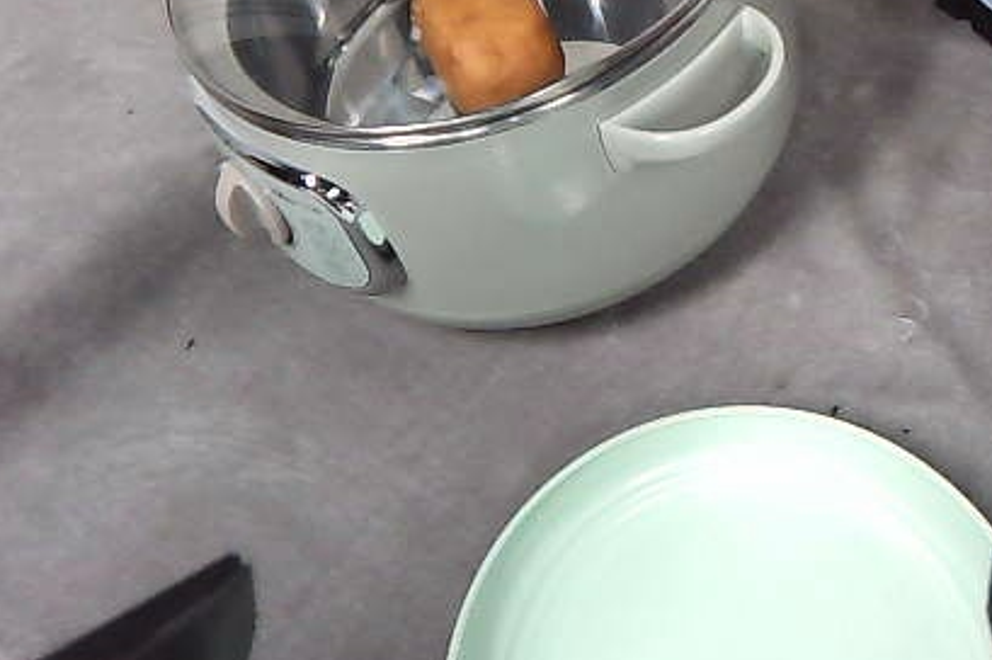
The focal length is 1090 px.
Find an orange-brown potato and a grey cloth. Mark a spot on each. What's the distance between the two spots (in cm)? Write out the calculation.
Orange-brown potato: pixel (486, 35), depth ~ 44.5 cm
Grey cloth: pixel (93, 394), depth ~ 51.0 cm
Gap across the image ~ 24.1 cm
Depth gap = 51.0 - 44.5 = 6.5 cm
Distance = sqrt(gap across the image**2 + depth gap**2) = sqrt(24.1**2 + 6.5**2) = 25.0 cm
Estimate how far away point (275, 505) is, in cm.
45.8
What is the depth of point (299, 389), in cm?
48.7
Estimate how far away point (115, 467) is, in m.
0.48
